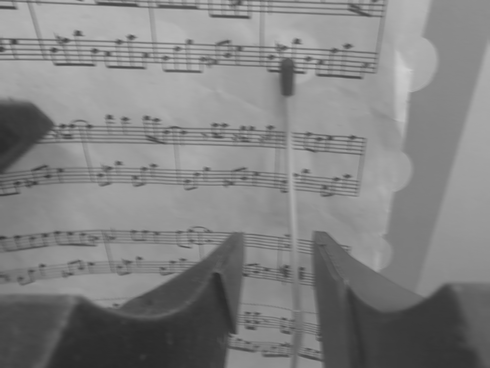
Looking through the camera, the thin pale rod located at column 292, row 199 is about 15.2 centimeters away.
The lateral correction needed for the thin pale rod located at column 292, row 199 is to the right.
